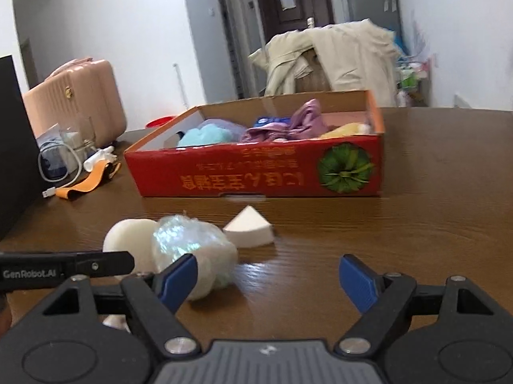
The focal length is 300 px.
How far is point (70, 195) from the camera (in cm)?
46.4
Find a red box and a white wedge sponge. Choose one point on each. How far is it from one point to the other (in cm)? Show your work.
Red box: pixel (256, 169), depth ≈ 32.5 cm
White wedge sponge: pixel (248, 227), depth ≈ 26.9 cm
Offset in the image plane ≈ 5.7 cm
Depth offset = 32.5 - 26.9 = 5.6 cm
Distance = √(offset in the image plane² + depth offset²) = √(5.7² + 5.6²) = 8.0 cm
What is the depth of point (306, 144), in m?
0.29
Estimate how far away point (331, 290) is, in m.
0.21
